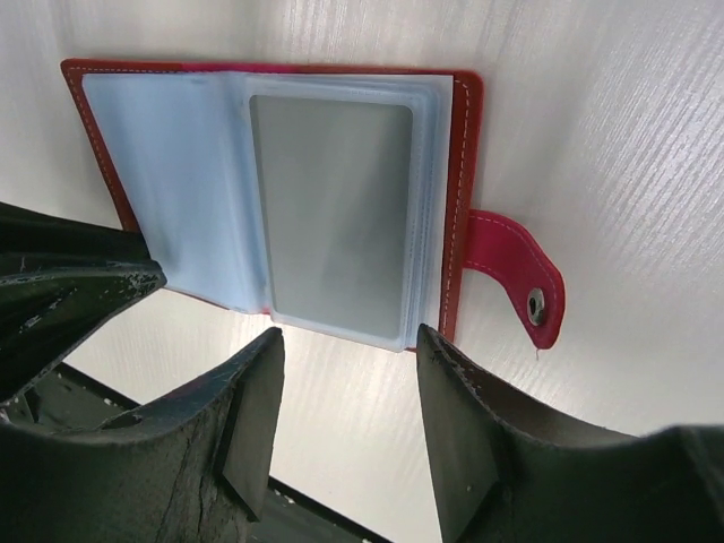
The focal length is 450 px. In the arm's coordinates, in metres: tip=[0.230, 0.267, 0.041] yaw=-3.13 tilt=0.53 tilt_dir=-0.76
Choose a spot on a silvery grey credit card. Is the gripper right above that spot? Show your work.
Silvery grey credit card: pixel (329, 209)
Where the gripper would land: (375, 301)
Offset right in the image ~ -0.018 m
Offset up in the image ~ 0.034 m
Image right, in the arm's axes = (cos(yaw), sin(yaw)) = (cos(-3.13), sin(-3.13)) = (-1.000, -0.012)
Image up, in the arm's axes = (-sin(yaw), cos(yaw)) = (0.012, -1.000)
Move = offset right * image right + offset up * image up = -0.018 * (-1.000, -0.012) + 0.034 * (0.012, -1.000) = (0.018, -0.034) m
Goal = tip + move = (0.230, 0.267) + (0.018, -0.034) = (0.248, 0.233) m
Distance to move = sqrt(0.018**2 + (-0.034)**2) = 0.038 m
Lined up (within 0.02 m)? 0.038 >= 0.02, so no
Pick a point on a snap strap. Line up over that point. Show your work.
Snap strap: pixel (516, 278)
Where the gripper would land: (375, 301)
Offset right in the image ~ 0.048 m
Offset up in the image ~ 0.024 m
Image right, in the arm's axes = (cos(yaw), sin(yaw)) = (cos(-3.13), sin(-3.13)) = (-1.000, -0.012)
Image up, in the arm's axes = (-sin(yaw), cos(yaw)) = (0.012, -1.000)
Move = offset right * image right + offset up * image up = 0.048 * (-1.000, -0.012) + 0.024 * (0.012, -1.000) = (-0.048, -0.025) m
Goal = tip + move = (0.230, 0.267) + (-0.048, -0.025) = (0.182, 0.242) m
Distance to move = sqrt((-0.048)**2 + (-0.025)**2) = 0.054 m
Already lined up (within 0.02 m)? 0.054 >= 0.02, so no
